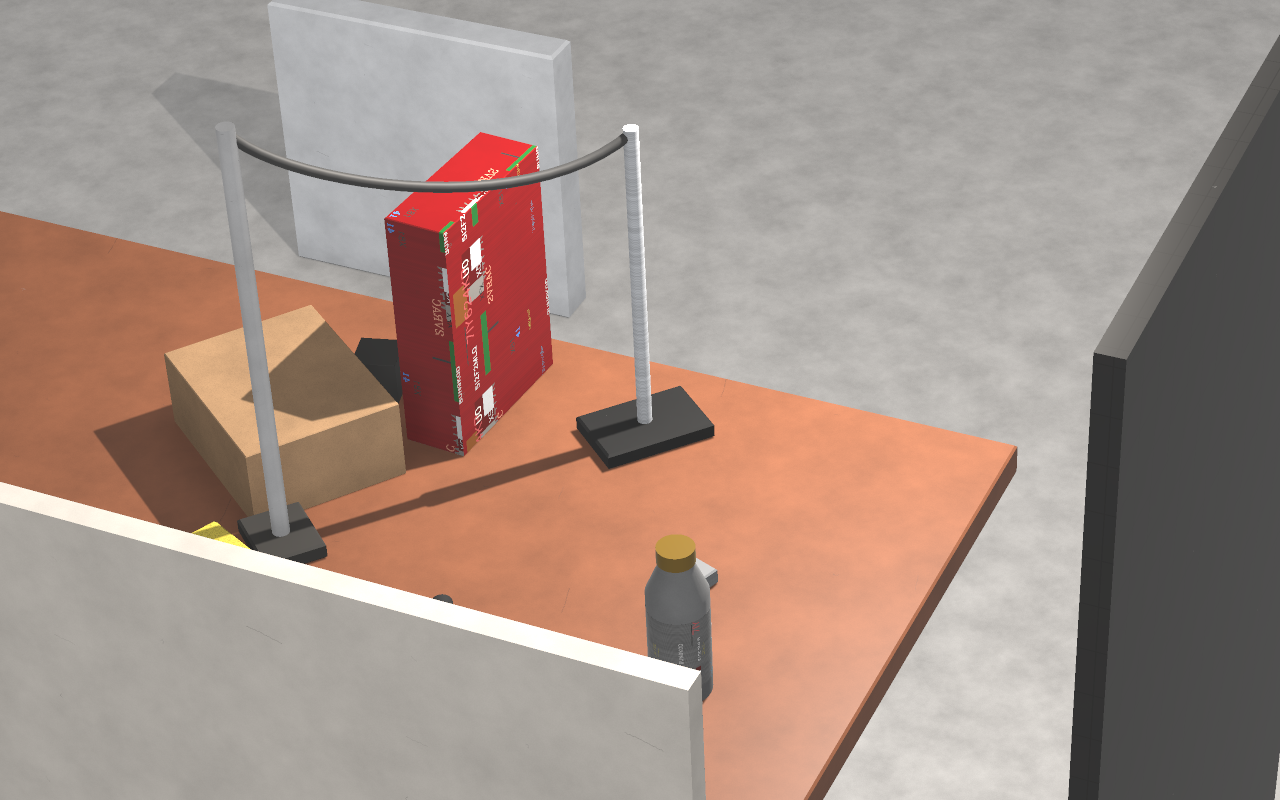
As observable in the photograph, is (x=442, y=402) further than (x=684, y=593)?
Yes

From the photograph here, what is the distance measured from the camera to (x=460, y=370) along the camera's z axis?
2.54 metres

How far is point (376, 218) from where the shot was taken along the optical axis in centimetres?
428.9

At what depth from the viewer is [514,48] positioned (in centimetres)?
402.0

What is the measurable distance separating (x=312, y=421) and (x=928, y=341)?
5.855 feet

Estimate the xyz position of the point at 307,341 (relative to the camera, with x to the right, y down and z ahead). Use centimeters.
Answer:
(-28.6, -5.0, 260.3)

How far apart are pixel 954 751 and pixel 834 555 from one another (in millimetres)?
1088

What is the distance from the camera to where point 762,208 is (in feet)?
14.62

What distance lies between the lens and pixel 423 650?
1.98 m

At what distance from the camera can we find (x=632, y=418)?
2.59m

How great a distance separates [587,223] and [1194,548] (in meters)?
2.44

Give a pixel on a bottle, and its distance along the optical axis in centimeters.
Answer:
(679, 609), 225.5 centimeters

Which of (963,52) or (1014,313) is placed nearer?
(1014,313)

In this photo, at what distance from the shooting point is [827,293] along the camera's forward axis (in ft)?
14.00

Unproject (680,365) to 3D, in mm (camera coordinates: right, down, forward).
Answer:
(55, -47, 4137)

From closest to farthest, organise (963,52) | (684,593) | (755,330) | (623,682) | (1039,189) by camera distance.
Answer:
(623,682)
(684,593)
(755,330)
(1039,189)
(963,52)

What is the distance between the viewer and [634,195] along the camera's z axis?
8.043 ft

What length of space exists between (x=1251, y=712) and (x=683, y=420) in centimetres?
53.2
